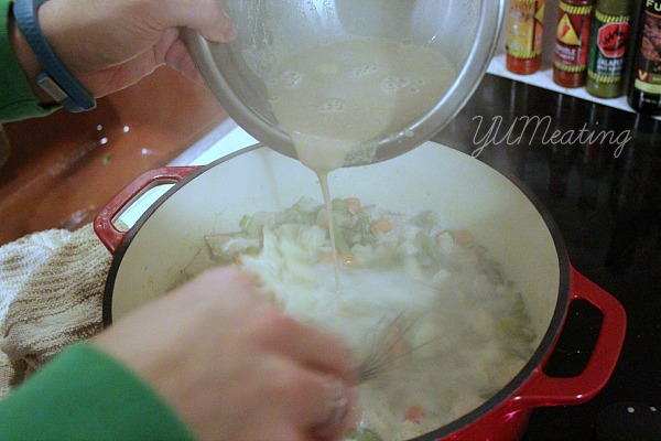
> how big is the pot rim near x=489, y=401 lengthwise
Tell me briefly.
Best guess, 10.3 inches.
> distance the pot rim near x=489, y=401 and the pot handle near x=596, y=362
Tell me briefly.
~3.2 inches
